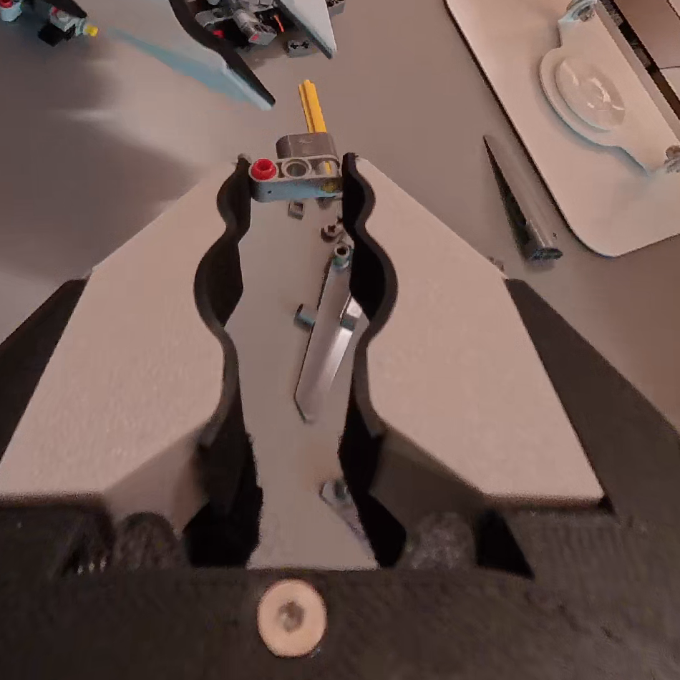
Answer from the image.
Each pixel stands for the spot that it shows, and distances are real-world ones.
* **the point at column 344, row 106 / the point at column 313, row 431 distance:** 17.7 cm.
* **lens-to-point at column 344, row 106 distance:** 30.7 cm.
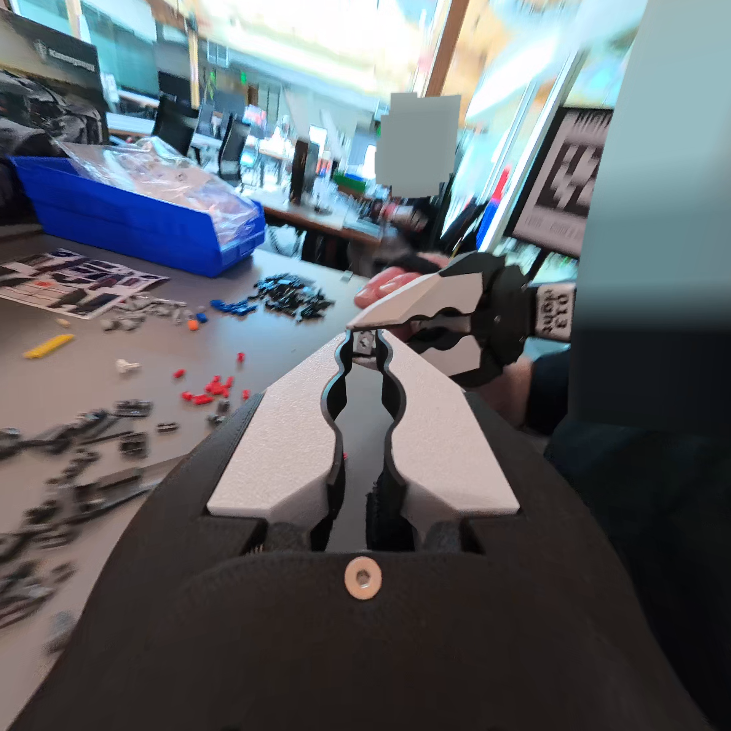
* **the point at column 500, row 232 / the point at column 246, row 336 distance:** 440.6 cm.
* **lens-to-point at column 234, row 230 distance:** 54.9 cm.
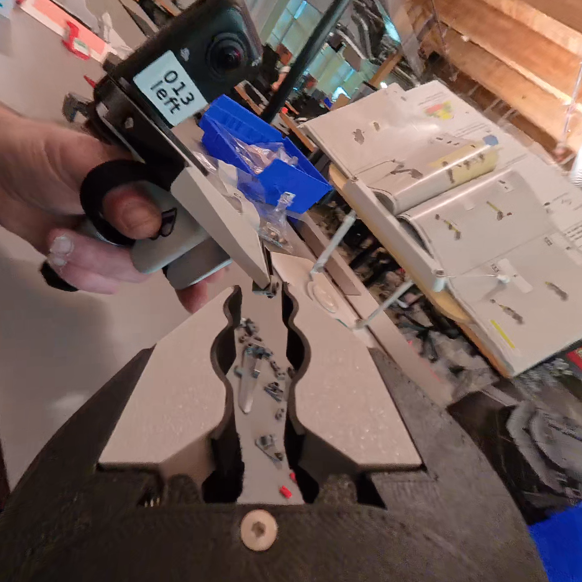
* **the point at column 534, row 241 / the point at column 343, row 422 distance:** 50.8 cm.
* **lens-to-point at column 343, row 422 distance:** 7.0 cm.
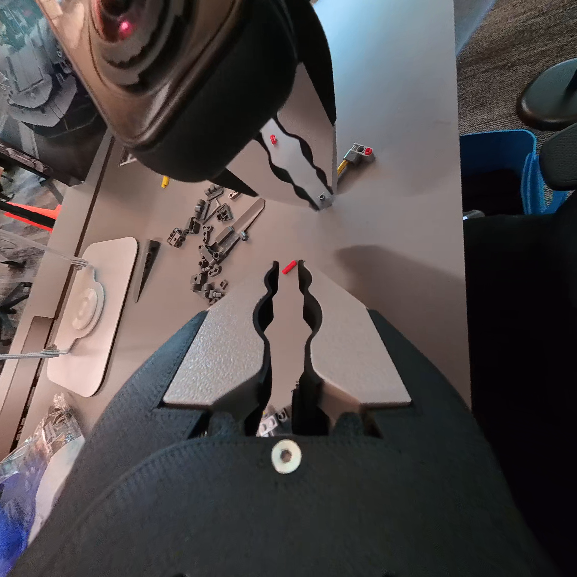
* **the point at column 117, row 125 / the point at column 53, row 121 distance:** 64.0 cm.
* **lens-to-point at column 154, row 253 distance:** 32.9 cm.
